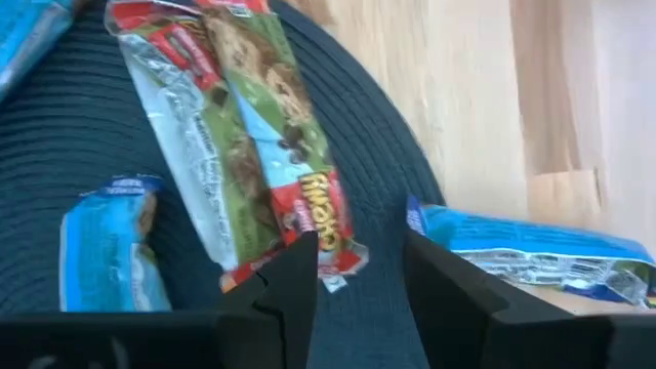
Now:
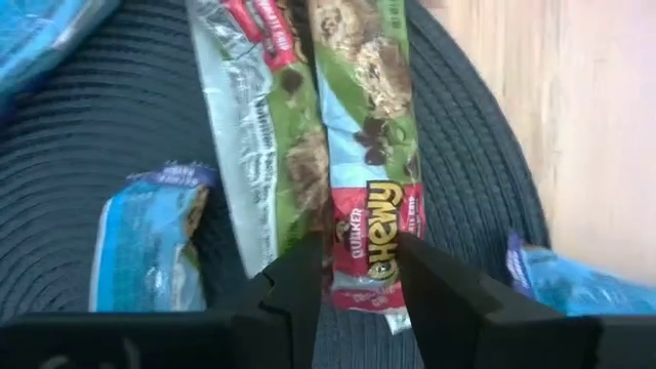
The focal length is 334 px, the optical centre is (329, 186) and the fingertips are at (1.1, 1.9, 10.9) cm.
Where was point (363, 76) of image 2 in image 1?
[274, 93]
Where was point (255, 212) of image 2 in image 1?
[209, 205]
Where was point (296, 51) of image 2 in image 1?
[219, 72]
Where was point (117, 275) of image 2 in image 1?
[82, 274]
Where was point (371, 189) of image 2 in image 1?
[302, 182]
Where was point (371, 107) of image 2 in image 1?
[287, 116]
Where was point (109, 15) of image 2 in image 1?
[44, 55]
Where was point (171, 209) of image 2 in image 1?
[124, 215]
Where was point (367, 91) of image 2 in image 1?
[281, 105]
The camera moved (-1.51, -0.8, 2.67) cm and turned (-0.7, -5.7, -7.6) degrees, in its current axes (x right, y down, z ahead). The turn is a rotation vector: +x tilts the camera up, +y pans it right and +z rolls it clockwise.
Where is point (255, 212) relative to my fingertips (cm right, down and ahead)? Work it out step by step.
Match in image 1: (209, 205)
Lens distortion: small
With the camera's turn undone = (209, 205) rotated by (0.7, 5.7, 7.6) degrees = (244, 187)
Disparity in y = 187 - 212 = -25 px
Pixels from centre = 187 - 186 = 1 px
Depth = (focal length × move down - pixels from centre × move ahead) / disparity = (334 × (-0.8) - 1 × 2.67) / (-25) = (-267.2 - 2.67) / (-25) = -269.87 / (-25) = 10.8 cm
Right of the camera = (x - centre x) × depth / focal length = (255 - 329) × 10.8 / 334 = -2.4 cm
Down from the camera = (y - centre y) × depth / focal length = (212 - 186) × 10.8 / 334 = 0.8 cm
Offset = (right, down, depth) - fingertips = (-2.4, 0.8, 10.8) - (1.1, 1.9, 10.9) = (-3.5, -1.1, -0.1) cm
Would closing now pinch that exact spot? maybe
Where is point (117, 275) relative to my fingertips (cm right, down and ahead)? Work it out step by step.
Match in image 1: (82, 274)
Lens distortion: small
With the camera's turn undone = (82, 274) rotated by (0.7, 5.7, 7.6) degrees = (122, 235)
Disparity in y = 235 - 275 = -40 px
Pixels from centre = 235 - 186 = 49 px
Depth = (focal length × move down - pixels from centre × move ahead) / disparity = (334 × (-0.8) - 49 × 2.67) / (-40) = (-267.2 - 130.83) / (-40) = -398.03 / (-40) = 10.0 cm
Right of the camera = (x - centre x) × depth / focal length = (117 - 329) × 10.0 / 334 = -6.3 cm
Down from the camera = (y - centre y) × depth / focal length = (275 - 186) × 10.0 / 334 = 2.7 cm
Offset = (right, down, depth) - fingertips = (-6.3, 2.7, 10.0) - (1.1, 1.9, 10.9) = (-7.4, 0.8, -0.9) cm
Would closing now pinch that exact spot? no
